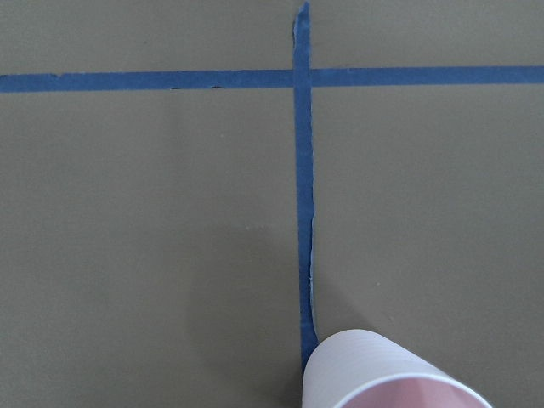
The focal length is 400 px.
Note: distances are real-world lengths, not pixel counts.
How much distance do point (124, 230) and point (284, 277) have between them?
9.2 cm

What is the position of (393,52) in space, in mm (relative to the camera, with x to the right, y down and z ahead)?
(68, -87, 222)

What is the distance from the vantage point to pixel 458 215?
223mm

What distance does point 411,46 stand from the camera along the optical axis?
0.222m

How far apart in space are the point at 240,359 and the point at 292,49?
0.175 m

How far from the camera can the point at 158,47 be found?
8.61 inches

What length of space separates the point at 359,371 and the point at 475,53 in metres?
0.184

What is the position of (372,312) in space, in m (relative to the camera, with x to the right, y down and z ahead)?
(0.056, 0.059, 0.222)

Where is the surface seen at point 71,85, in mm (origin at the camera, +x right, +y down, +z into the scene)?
(-110, -67, 217)

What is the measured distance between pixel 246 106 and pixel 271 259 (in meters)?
0.086

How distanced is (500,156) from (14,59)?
0.907 ft

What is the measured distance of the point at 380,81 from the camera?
0.222 metres

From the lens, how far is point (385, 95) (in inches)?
8.74

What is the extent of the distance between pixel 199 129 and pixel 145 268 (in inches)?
3.24

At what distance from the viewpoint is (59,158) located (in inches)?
8.56

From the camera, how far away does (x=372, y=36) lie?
22.2 centimetres

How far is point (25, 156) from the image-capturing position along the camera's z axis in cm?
21.7

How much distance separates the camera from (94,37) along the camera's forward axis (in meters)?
0.218
